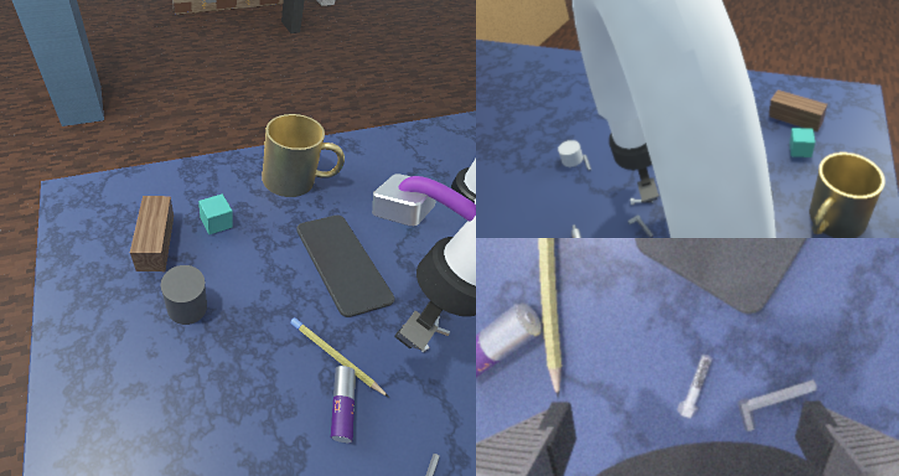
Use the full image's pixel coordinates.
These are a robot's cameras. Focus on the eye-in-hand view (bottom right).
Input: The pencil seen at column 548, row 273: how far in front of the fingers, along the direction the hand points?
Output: 0.063 m
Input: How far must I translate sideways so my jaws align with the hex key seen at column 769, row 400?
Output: right 0.049 m
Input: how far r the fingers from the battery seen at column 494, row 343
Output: 0.114 m
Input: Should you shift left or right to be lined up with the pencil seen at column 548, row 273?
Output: left
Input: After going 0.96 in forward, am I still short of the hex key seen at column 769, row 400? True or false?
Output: true
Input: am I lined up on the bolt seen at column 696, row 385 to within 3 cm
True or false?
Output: true
